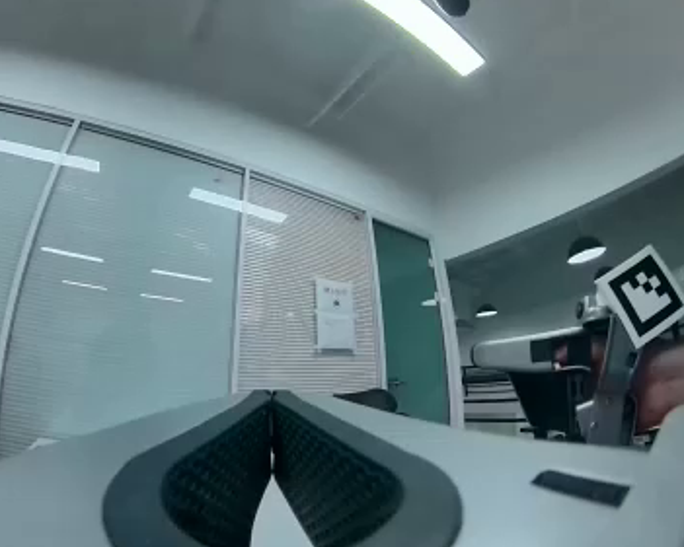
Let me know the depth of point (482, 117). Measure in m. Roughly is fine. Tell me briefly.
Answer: Measured from the camera, point (482, 117) is 2.9 metres away.
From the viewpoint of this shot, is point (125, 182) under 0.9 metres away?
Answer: No
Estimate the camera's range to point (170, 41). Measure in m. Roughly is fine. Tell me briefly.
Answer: Judging by eye, point (170, 41) is 1.6 metres from the camera.
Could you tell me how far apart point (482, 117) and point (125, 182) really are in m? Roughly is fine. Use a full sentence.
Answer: The segment joining point (482, 117) and point (125, 182) has a length of 3.4 metres.
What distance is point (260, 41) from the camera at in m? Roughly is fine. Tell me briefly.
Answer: Point (260, 41) sits 2.0 metres from the camera.
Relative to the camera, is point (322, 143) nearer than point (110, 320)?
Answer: No
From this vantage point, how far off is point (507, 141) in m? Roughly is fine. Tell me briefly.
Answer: Point (507, 141) has a depth from the camera of 2.8 metres.
